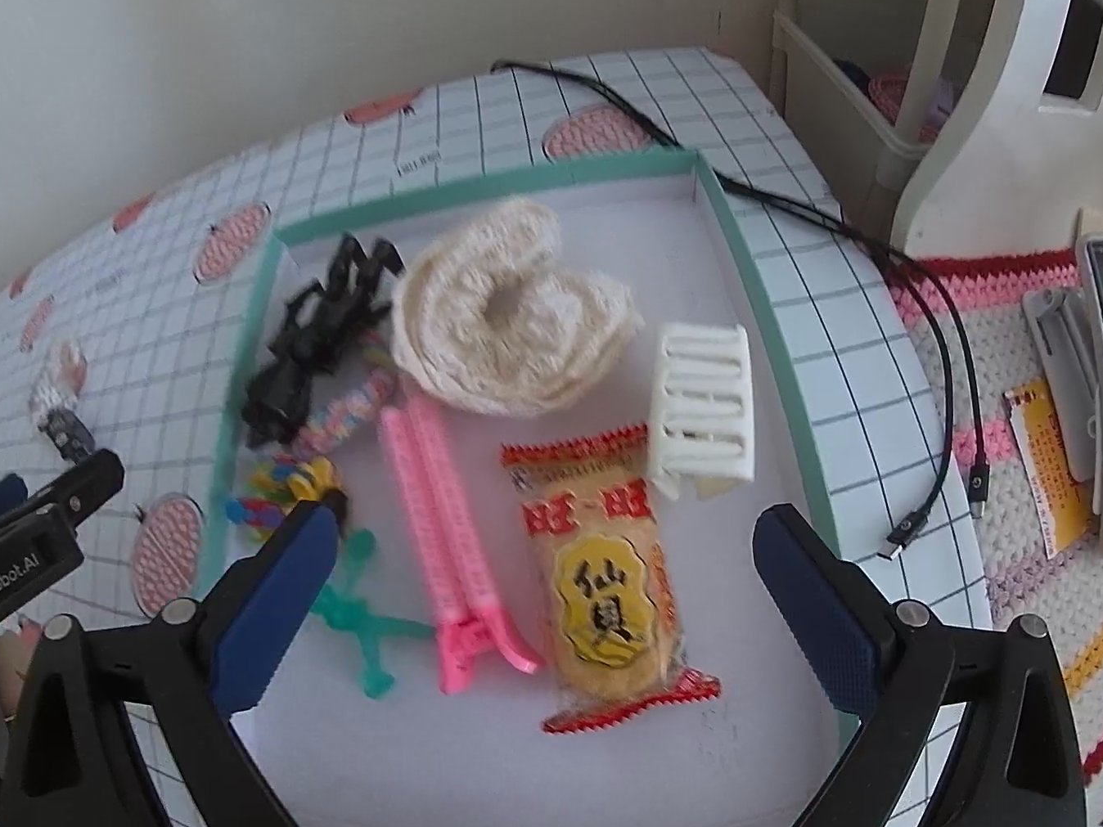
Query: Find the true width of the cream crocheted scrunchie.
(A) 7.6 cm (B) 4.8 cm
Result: A
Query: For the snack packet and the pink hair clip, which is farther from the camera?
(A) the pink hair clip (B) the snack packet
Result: A
